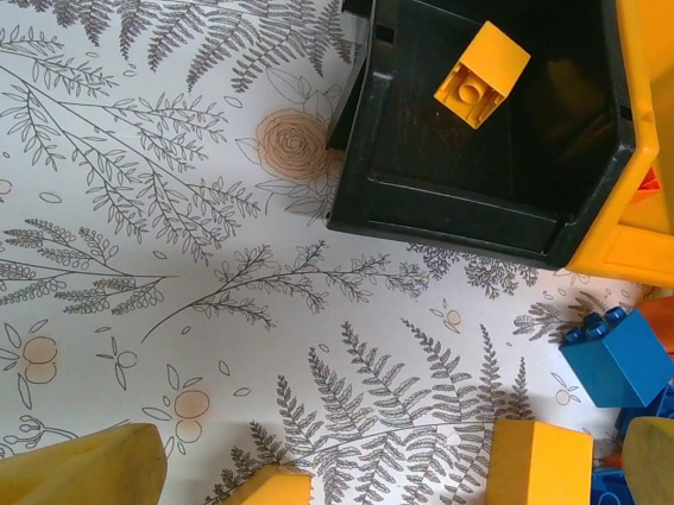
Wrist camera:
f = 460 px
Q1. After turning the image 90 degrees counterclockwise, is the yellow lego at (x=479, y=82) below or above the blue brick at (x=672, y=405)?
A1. Below.

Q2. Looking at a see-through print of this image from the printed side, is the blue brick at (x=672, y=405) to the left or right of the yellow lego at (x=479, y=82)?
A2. Right.

